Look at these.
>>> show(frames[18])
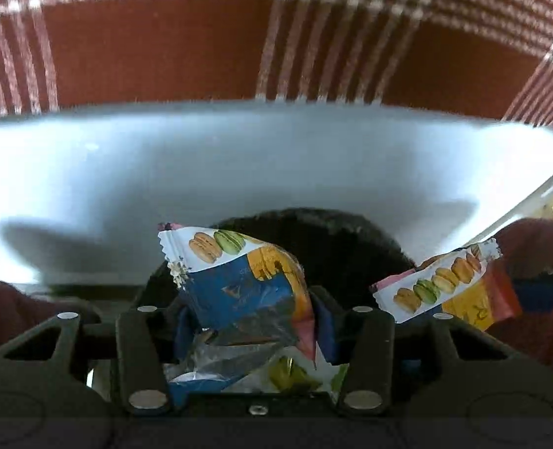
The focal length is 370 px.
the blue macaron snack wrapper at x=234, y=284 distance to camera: 13.5 centimeters
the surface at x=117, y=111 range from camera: 27.2 centimeters
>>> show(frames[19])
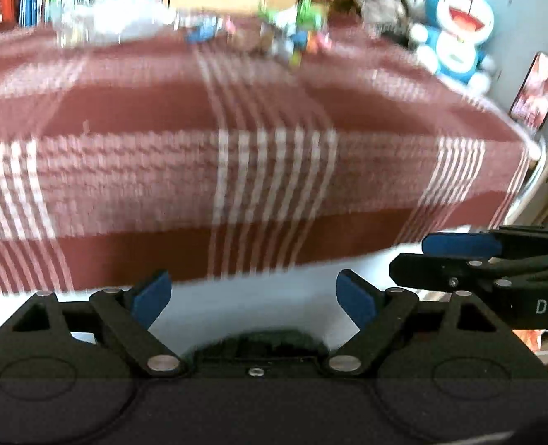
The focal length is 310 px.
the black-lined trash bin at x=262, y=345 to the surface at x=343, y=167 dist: 25.1 centimeters
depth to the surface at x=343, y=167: 22.7 centimeters
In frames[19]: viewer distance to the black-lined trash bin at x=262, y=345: 36.8 centimeters
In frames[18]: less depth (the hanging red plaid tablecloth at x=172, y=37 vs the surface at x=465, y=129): The hanging red plaid tablecloth at x=172, y=37
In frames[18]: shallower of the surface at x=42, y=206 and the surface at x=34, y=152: The surface at x=34, y=152
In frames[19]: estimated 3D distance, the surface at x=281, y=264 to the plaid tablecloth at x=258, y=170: 11.6 centimeters
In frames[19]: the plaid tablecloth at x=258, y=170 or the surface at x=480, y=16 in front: The plaid tablecloth at x=258, y=170
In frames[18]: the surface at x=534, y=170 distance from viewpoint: 43.4 centimeters
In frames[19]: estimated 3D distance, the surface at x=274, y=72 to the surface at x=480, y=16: 53.8 centimeters
